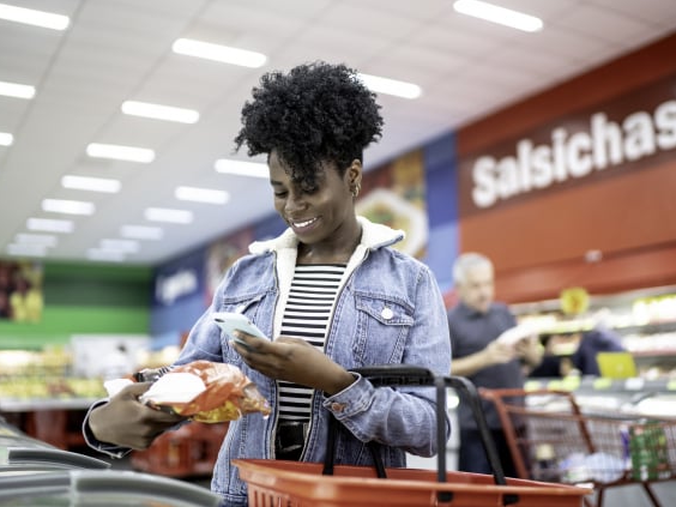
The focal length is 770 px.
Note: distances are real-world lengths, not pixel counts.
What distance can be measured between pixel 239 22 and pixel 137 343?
1421 centimetres

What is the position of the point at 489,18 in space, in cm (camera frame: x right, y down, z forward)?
(130, -202, 663)

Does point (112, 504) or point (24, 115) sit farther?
point (24, 115)

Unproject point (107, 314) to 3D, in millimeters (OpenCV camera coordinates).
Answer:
(-5858, 1553, 19768)

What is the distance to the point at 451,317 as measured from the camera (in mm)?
4410

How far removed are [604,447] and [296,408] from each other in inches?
93.4

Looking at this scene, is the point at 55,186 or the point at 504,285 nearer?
the point at 504,285

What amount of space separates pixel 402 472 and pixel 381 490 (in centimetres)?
39

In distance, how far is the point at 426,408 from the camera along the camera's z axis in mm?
1337

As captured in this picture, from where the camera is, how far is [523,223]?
8.48 meters

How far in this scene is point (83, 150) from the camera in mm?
10198

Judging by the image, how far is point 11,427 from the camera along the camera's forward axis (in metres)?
3.24

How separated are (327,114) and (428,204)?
8.61 meters

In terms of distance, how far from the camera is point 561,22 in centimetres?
671

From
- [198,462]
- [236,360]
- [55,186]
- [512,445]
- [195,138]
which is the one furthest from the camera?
[55,186]

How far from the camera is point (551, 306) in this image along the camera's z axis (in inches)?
338

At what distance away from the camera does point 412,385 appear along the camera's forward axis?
1263 mm

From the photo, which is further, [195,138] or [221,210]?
[221,210]

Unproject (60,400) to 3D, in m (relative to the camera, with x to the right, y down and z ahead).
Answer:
(-2.79, 1.49, 7.85)

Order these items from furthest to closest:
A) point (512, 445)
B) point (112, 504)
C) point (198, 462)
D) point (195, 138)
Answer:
point (195, 138) > point (198, 462) > point (512, 445) > point (112, 504)

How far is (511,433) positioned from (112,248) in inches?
610

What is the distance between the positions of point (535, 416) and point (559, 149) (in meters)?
5.11

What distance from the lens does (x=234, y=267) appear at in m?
1.69
